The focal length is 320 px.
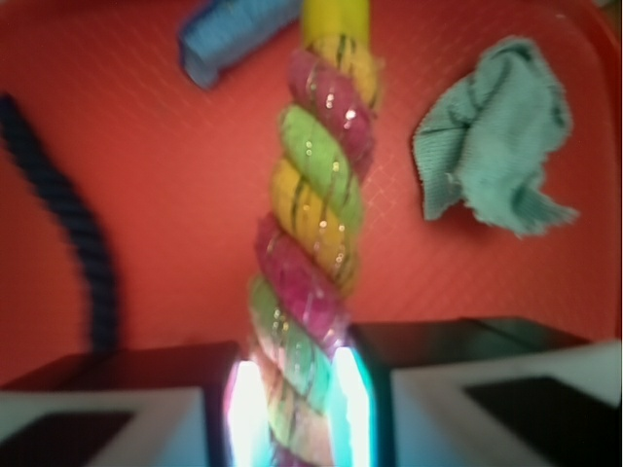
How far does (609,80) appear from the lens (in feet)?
0.522

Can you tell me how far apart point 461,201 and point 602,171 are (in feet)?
0.287

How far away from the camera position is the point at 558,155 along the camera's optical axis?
16.1 centimetres

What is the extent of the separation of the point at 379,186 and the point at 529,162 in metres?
0.069

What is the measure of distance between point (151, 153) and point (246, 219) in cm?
6.0

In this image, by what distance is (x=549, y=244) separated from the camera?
6.43 inches

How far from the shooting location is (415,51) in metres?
0.159

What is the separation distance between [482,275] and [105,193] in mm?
202

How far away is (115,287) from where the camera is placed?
16.0 centimetres

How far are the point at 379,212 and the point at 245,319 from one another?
0.289ft

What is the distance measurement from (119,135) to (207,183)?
0.054 metres

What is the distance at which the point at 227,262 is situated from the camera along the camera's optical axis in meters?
0.166

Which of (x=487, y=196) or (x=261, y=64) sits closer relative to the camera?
(x=487, y=196)

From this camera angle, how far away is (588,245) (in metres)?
0.163

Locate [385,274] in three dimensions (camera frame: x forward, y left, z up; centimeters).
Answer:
(16.4, -4.6, -1.9)

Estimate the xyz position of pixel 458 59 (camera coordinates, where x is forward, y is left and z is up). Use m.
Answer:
(0.159, -0.085, 0.093)

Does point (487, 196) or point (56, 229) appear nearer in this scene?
point (487, 196)

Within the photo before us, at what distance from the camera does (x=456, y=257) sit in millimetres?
164

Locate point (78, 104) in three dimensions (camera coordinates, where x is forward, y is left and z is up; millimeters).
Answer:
(163, 116, 71)

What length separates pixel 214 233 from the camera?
16.5 cm

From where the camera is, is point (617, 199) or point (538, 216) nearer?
point (538, 216)
